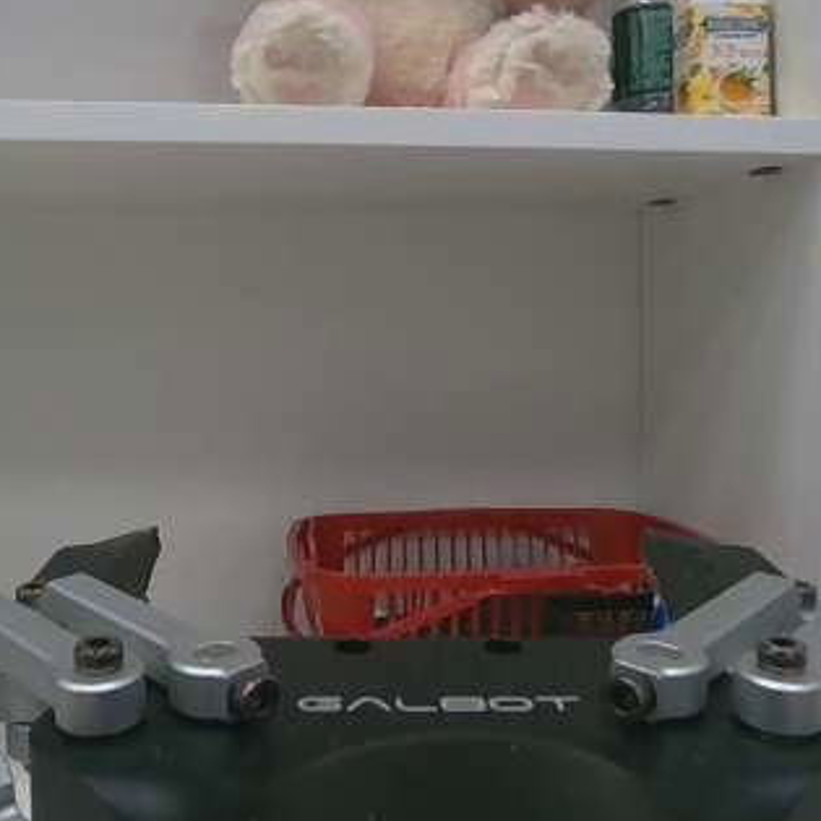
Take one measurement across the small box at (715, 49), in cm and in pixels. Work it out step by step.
Physical size ≈ 4.8 cm
Edges: (676, 49), (770, 49)
Apparent size = 770 - 676 = 94 px
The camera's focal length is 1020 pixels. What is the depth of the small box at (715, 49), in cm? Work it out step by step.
Depth = focal length · physical size / apparent size = 1020 · 4.8 / 94 = 52.1 cm
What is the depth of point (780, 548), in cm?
53.9
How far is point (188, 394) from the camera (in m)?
0.696
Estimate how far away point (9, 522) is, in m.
0.683
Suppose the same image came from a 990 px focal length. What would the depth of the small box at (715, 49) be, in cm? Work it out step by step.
Depth = focal length · physical size / apparent size = 990 · 4.8 / 94 = 50.6 cm
